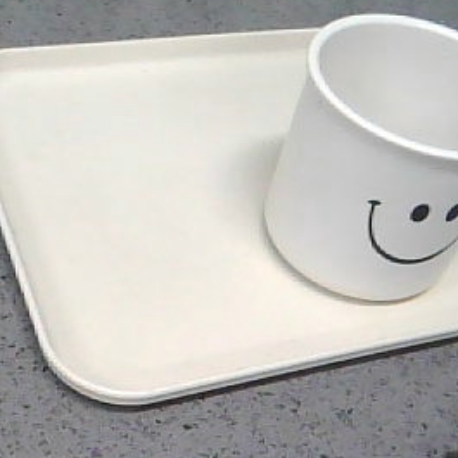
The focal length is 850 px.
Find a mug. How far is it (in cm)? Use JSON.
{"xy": [417, 123], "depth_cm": 37.8}
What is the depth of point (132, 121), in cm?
42.6
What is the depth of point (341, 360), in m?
0.343
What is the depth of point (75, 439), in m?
0.307
